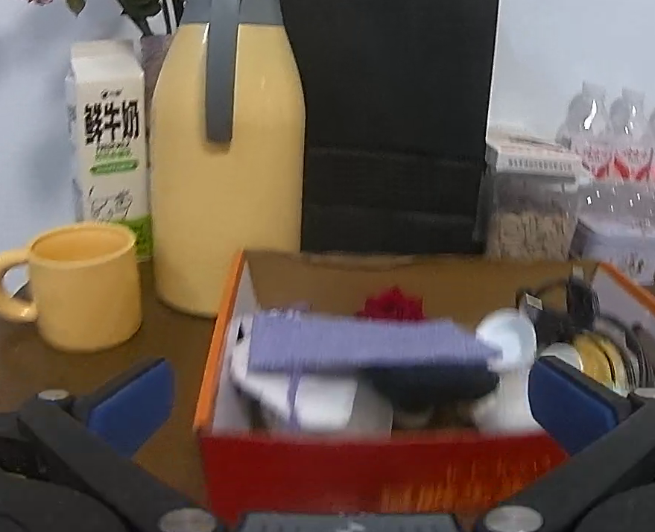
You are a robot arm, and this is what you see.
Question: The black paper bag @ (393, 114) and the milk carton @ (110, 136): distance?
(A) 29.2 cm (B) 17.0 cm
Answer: A

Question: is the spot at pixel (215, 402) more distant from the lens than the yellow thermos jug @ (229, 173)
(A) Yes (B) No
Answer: B

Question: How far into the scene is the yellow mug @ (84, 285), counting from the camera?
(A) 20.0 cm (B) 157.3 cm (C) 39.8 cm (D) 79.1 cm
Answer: C

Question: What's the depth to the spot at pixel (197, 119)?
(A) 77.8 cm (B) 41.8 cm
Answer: B

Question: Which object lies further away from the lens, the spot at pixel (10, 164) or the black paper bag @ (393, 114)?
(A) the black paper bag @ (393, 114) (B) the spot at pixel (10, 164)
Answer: B

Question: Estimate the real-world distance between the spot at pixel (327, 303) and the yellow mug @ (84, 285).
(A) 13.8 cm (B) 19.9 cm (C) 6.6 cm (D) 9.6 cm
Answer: B

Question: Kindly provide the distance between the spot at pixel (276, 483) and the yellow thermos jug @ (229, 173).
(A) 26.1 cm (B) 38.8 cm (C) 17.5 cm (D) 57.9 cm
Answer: A

